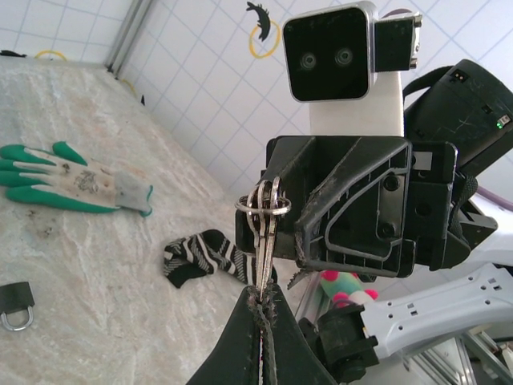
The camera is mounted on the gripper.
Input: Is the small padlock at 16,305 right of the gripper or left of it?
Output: left
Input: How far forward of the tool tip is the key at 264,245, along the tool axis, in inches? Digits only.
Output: 0.5
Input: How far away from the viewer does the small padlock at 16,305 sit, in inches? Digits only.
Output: 12.6
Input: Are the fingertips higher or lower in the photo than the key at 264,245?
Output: lower
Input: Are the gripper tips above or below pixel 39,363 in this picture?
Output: above
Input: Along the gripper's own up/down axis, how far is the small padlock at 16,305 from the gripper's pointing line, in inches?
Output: 6.9 down
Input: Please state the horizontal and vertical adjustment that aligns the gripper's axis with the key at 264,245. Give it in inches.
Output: 0.1 to the right, then 0.5 up
